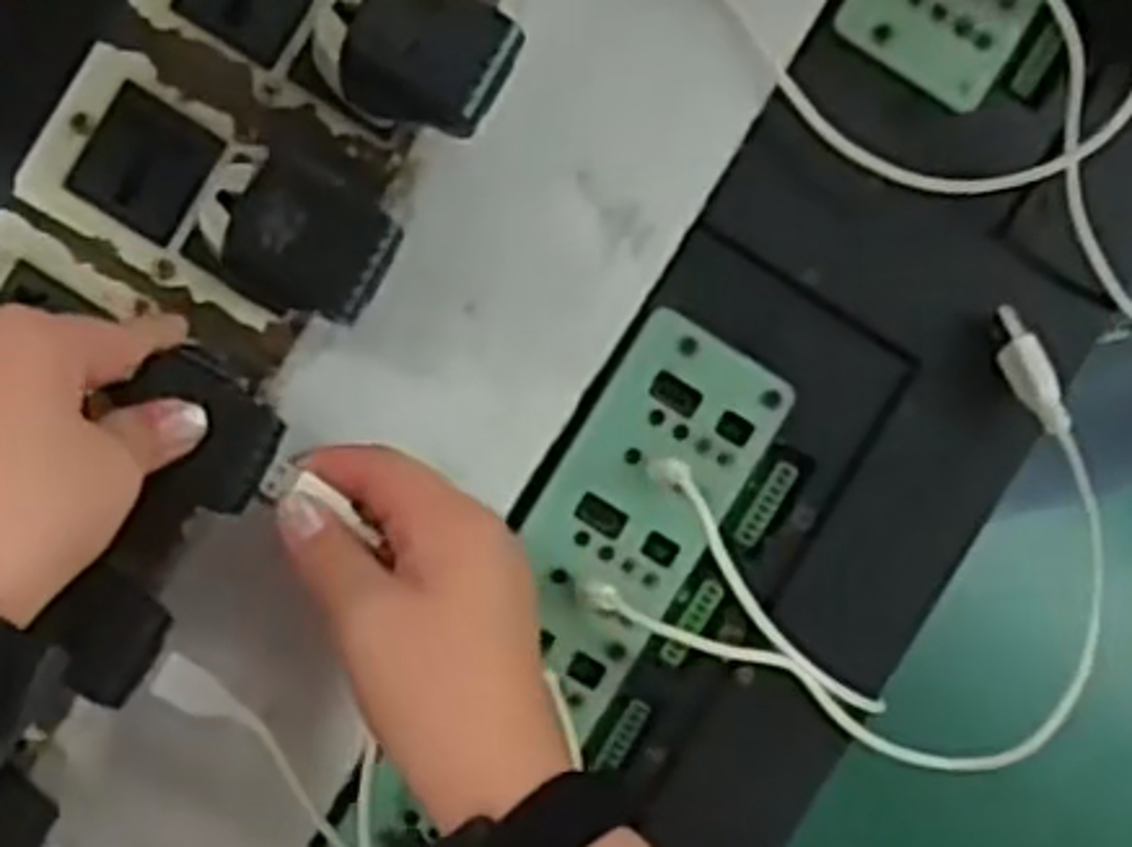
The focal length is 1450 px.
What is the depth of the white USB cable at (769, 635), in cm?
49.6
